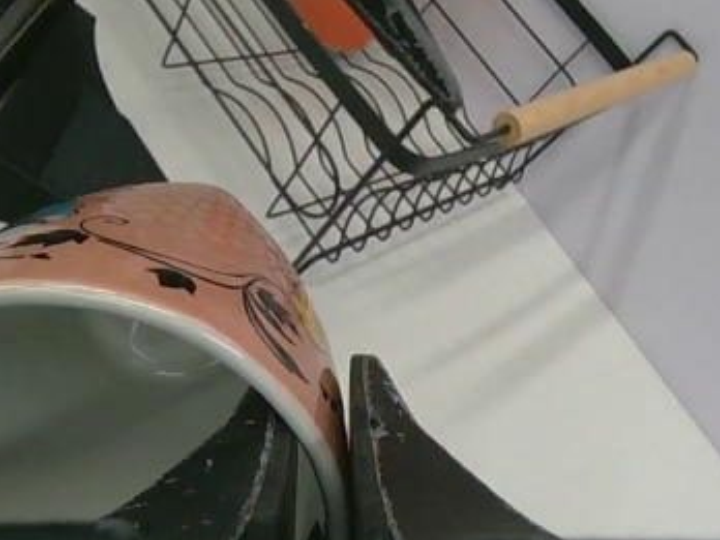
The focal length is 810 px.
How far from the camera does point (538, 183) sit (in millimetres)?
725

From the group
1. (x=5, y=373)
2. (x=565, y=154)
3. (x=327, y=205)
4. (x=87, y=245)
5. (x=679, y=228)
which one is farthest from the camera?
(x=565, y=154)

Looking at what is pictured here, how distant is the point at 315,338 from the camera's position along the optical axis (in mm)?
141

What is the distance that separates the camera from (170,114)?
22.48 inches

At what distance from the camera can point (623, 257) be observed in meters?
0.690

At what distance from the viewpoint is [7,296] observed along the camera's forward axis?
0.107m

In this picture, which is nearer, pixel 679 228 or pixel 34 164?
pixel 34 164

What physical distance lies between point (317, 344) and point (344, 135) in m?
0.527

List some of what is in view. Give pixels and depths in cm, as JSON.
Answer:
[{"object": "cup", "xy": [98, 303], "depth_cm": 10.8}]

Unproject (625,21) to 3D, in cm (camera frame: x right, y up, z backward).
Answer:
(20.8, 19.4, -63.5)

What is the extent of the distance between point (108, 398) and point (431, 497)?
0.125 metres

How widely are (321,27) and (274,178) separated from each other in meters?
0.165

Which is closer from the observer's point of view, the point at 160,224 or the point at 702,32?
the point at 160,224

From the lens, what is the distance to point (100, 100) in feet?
0.823

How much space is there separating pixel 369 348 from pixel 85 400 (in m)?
0.371

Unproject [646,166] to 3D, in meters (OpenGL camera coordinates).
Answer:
(0.231, 0.083, -0.655)

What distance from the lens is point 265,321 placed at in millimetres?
126

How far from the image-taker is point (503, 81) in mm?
716
